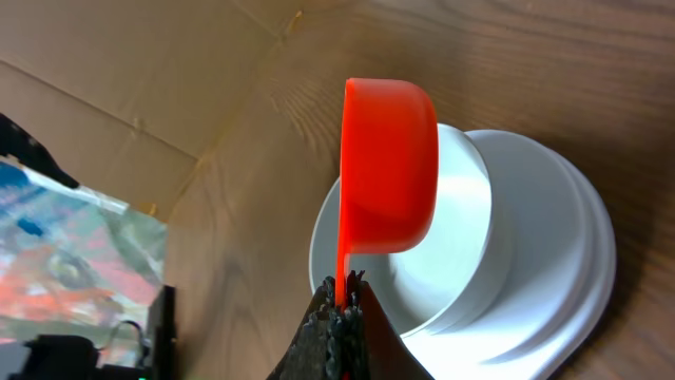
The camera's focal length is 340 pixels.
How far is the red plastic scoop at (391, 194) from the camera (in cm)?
9.8
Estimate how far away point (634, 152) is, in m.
0.183
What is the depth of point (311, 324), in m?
0.075
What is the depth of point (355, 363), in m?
0.060
